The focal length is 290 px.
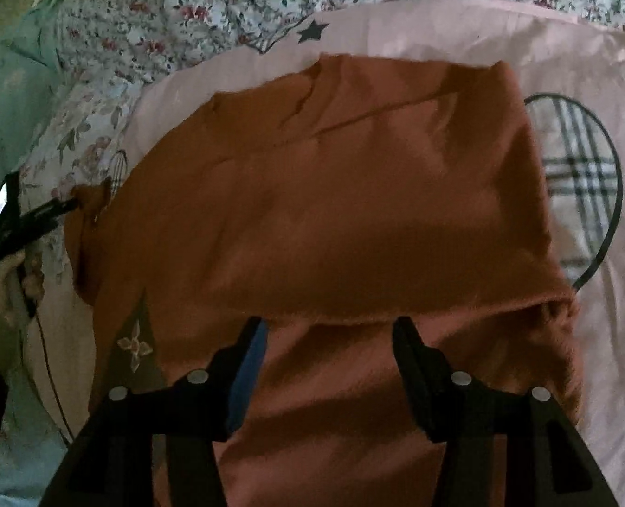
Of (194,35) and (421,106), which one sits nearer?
(421,106)

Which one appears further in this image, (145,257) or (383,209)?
(145,257)

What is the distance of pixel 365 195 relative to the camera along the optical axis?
0.20 metres

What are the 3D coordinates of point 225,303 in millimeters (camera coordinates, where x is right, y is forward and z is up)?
(-69, 218, -40)

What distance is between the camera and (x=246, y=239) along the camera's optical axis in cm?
23.1

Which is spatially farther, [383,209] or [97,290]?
[97,290]

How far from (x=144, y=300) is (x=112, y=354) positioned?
0.09 m

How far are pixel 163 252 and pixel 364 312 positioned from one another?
0.696 ft

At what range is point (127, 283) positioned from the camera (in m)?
0.28

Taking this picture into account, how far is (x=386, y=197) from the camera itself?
19.4 centimetres

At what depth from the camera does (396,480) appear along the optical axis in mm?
120

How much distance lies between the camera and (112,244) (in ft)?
1.04

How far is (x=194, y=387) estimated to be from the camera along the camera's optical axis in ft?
0.25

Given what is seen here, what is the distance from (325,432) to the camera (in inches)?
6.04

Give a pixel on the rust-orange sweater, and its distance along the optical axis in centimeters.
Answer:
(341,203), 20.8 centimeters

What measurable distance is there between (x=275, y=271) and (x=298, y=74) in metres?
0.20

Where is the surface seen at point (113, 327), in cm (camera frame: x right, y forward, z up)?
(-23.6, 26.9, -8.8)

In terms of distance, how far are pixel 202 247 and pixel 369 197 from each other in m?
0.15
